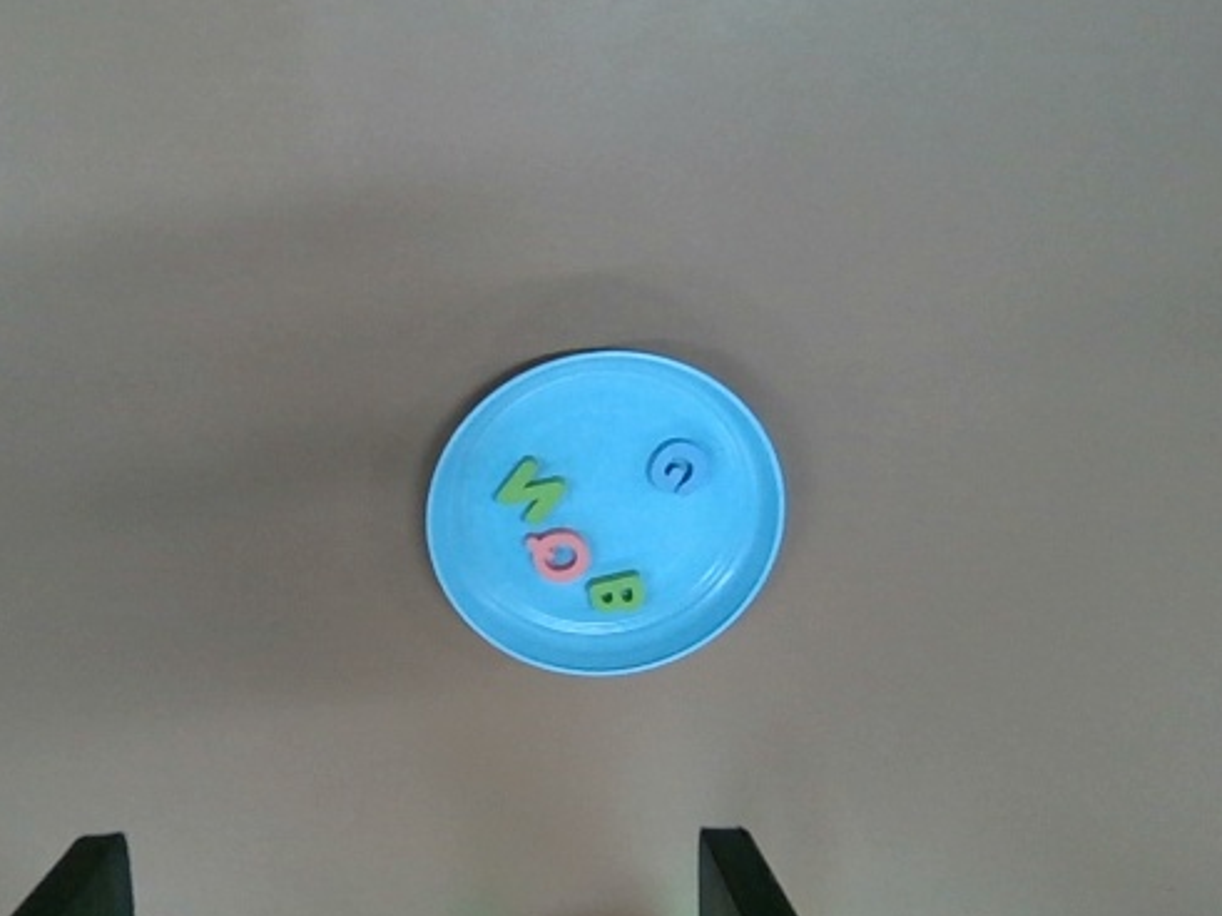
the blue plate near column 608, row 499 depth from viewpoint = 0.55 meters
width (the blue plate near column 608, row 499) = 0.20 meters
